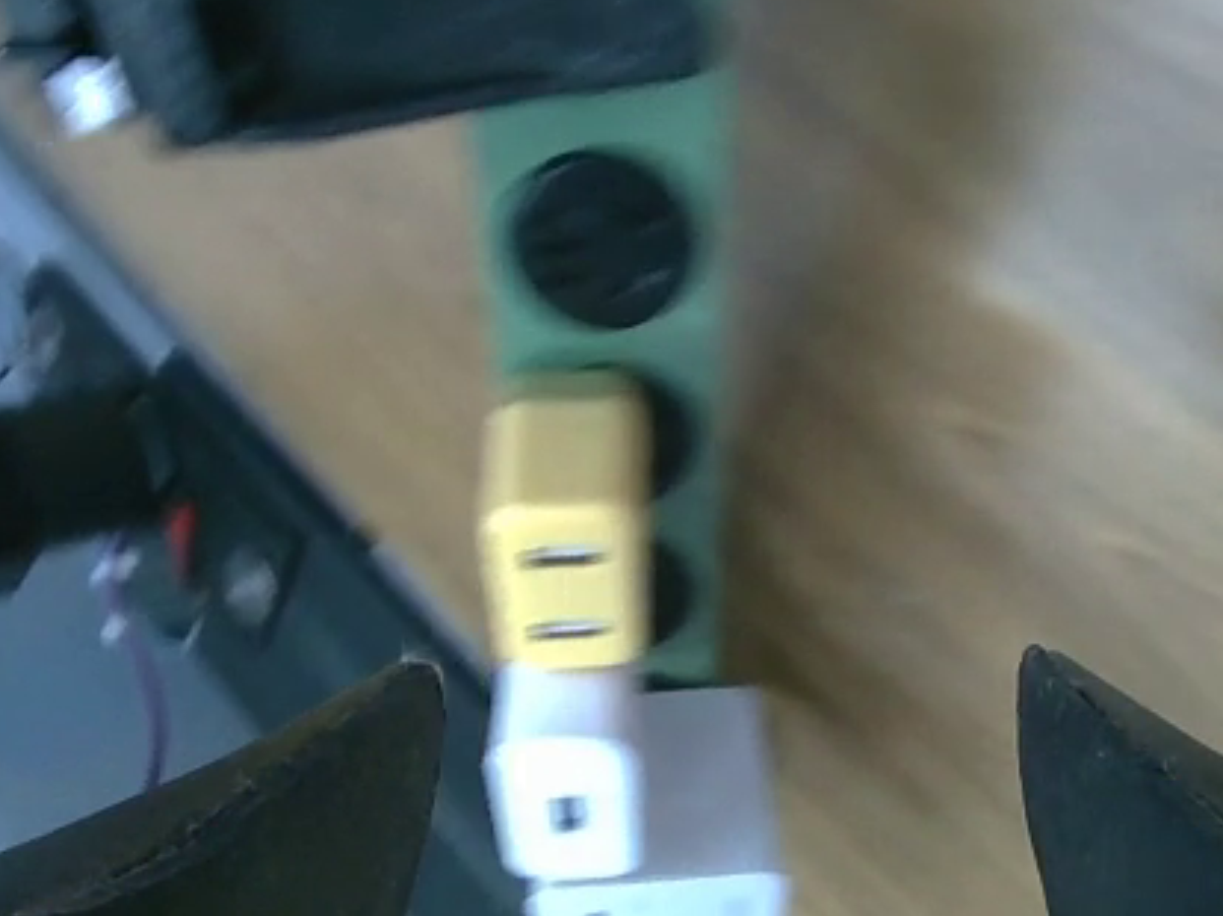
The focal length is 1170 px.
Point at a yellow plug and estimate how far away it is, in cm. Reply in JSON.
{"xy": [562, 536], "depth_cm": 20.6}
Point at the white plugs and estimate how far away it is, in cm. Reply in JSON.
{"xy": [636, 814], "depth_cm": 24.0}
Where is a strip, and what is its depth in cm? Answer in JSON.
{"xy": [607, 255], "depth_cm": 21.8}
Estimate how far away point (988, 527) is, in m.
0.276
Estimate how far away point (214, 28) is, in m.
0.176
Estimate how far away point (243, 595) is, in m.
0.486
